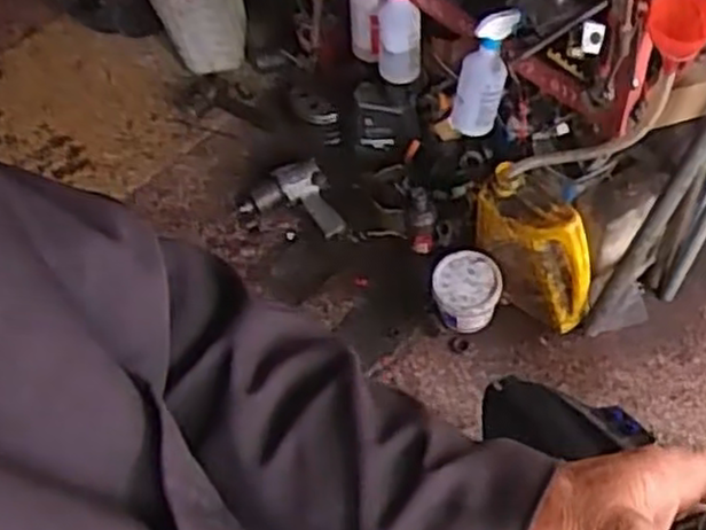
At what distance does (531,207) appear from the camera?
4.354 feet

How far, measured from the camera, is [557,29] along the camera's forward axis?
1.289 metres

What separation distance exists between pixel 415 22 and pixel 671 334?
73.6 centimetres

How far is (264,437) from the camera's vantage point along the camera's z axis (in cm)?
35.3

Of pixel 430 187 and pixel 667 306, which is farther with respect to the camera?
pixel 430 187

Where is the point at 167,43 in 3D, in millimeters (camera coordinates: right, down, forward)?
(-404, -492, 1979)

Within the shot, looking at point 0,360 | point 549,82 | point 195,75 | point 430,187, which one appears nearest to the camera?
point 0,360

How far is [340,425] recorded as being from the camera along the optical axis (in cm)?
35.0

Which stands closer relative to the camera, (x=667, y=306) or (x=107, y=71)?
(x=667, y=306)

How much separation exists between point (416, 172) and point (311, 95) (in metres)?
0.285

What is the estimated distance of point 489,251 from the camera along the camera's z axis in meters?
1.486

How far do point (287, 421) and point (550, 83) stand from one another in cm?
107.8

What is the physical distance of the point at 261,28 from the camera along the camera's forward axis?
1.902 metres

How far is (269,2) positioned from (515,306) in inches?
33.26

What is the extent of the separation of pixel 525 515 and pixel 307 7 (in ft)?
4.884

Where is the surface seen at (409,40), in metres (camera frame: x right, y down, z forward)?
(0.099, -0.382, 1.459)

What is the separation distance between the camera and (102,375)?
0.256 m

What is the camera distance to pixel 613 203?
145.8cm

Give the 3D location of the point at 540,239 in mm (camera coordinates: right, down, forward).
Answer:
(302, -42, 1343)

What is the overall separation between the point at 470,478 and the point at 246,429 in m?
0.096

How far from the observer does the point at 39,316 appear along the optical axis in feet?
0.795

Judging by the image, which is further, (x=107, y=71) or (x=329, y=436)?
(x=107, y=71)

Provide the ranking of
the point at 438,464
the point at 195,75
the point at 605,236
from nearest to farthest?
1. the point at 438,464
2. the point at 605,236
3. the point at 195,75
